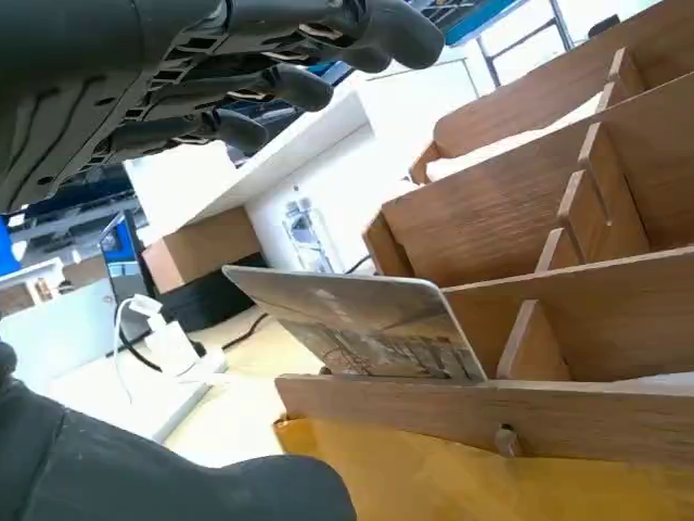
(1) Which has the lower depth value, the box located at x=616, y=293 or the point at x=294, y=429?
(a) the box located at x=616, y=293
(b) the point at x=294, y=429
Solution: a
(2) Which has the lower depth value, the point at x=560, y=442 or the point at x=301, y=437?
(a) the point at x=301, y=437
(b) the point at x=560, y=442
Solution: b
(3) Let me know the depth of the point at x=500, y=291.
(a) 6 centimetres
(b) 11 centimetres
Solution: b
